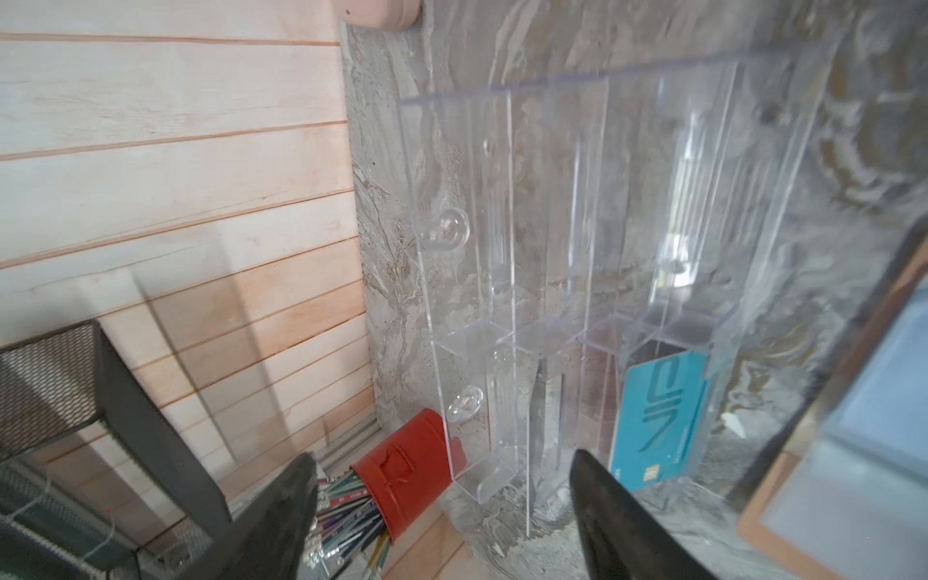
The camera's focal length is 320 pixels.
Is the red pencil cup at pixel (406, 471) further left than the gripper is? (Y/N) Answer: Y
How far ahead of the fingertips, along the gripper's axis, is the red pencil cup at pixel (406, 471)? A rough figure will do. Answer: 19cm
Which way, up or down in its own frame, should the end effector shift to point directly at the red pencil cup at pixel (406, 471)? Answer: down
